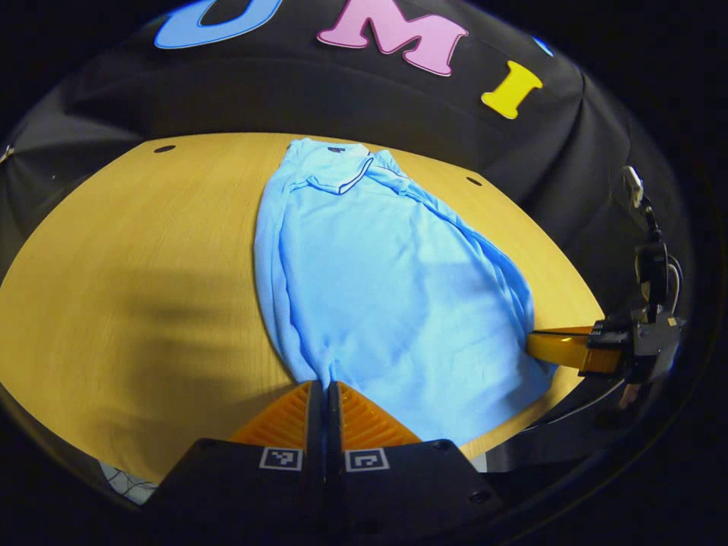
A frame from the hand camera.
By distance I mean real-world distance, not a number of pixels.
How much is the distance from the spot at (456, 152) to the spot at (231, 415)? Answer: 86.2 cm
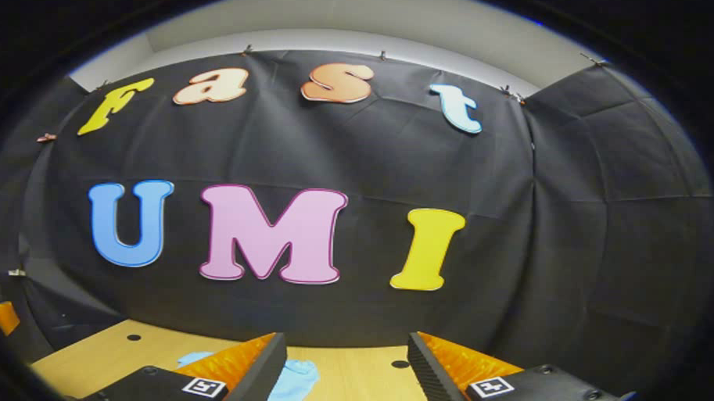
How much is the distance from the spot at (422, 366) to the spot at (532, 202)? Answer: 88.1 cm
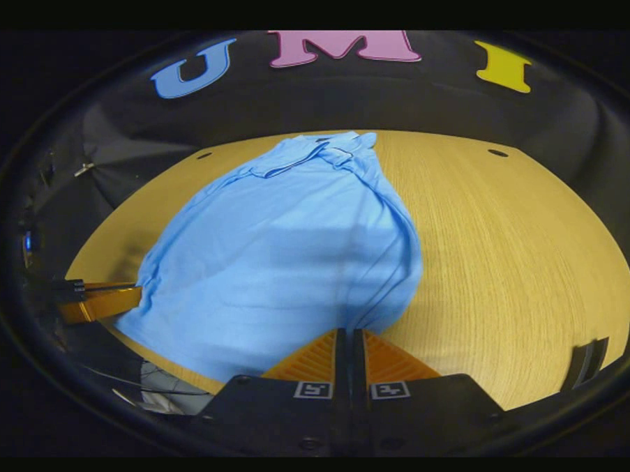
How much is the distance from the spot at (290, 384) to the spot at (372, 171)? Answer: 33.9 cm
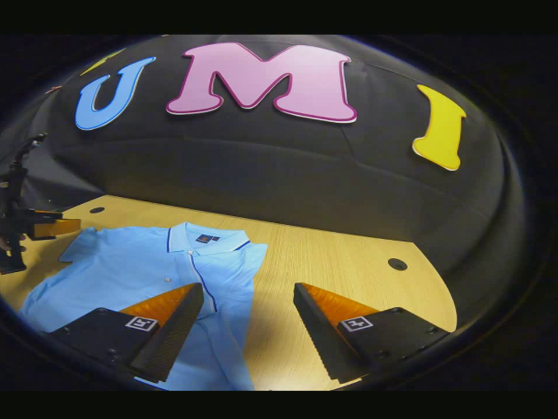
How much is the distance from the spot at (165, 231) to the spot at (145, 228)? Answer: 6.5 cm
